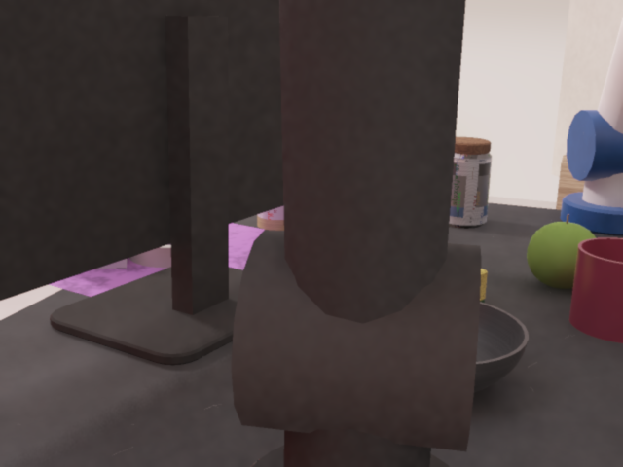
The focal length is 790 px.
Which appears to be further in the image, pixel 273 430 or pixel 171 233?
pixel 171 233

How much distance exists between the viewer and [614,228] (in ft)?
3.550

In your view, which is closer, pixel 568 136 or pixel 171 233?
pixel 171 233

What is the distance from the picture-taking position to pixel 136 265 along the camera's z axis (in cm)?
91.1

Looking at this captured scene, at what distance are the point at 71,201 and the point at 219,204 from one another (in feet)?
0.520

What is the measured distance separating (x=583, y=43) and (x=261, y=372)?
18.948ft

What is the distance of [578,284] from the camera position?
75.3 cm

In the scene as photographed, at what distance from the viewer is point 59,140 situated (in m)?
0.607

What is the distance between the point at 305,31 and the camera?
314 mm

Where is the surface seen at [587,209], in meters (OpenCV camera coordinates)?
(0.382, -0.033, 1.095)

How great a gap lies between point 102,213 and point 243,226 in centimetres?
43.7

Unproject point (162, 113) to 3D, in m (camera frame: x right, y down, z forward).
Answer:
(-0.132, -0.106, 0.698)

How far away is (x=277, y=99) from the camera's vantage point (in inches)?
33.35

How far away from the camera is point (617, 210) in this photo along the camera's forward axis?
108.2cm

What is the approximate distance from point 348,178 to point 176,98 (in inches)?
15.70

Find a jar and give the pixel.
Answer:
[470,182]

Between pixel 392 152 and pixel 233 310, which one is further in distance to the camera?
pixel 233 310

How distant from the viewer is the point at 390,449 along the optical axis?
38.2 centimetres
